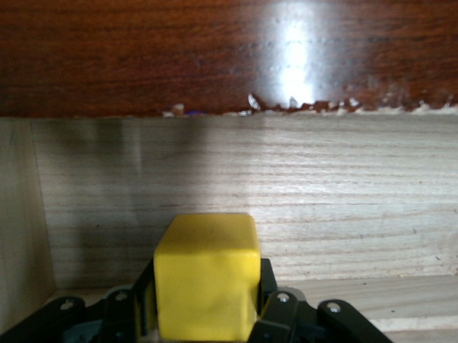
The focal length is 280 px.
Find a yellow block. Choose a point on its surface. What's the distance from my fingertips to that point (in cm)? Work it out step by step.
Where the fingertips would meet: pixel (212, 273), depth ≈ 16.4 cm
Yellow block: pixel (207, 255), depth ≈ 13.0 cm
Forward = object depth − fingertip depth = 13.0 − 16.4 = -3.4 cm
Right of the fingertips ≈ 0.0 cm
Down from the fingertips ≈ -2.1 cm
Distance = √(forward² + right² + down²) = √((-3.4)² + 0.0² + (-2.1)²) = 4.0 cm
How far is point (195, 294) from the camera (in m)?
0.133
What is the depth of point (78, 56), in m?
0.069
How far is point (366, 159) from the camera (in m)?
0.177
